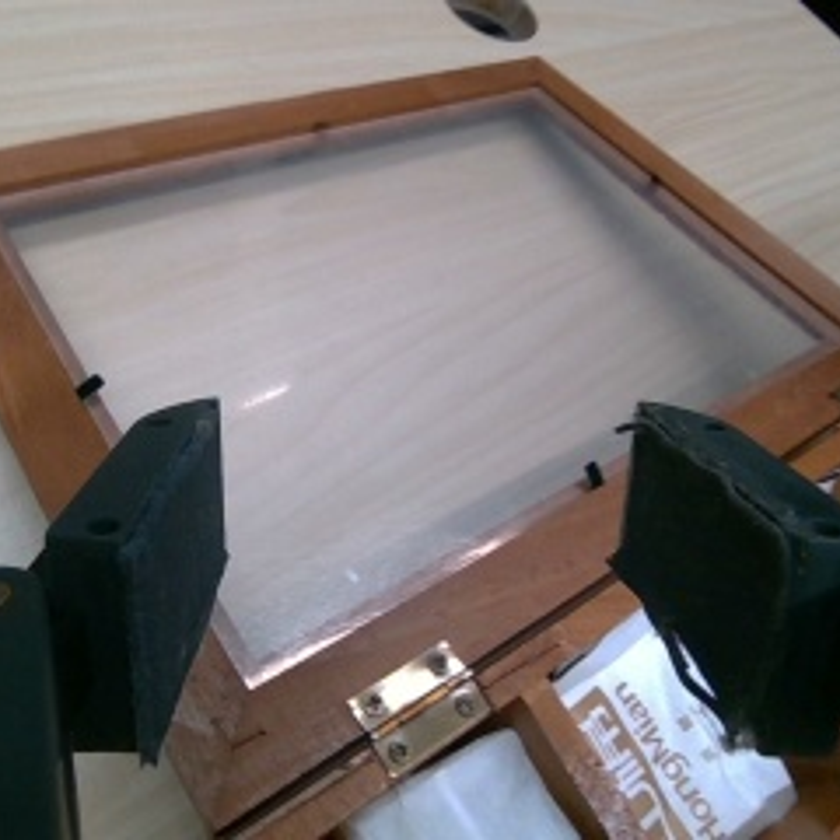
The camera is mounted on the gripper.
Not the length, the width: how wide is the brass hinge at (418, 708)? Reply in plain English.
Close to 1.6 cm.

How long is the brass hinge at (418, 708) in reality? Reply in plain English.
Somewhere around 2.3 cm.

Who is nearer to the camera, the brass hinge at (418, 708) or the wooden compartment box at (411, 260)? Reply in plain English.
That would be the brass hinge.

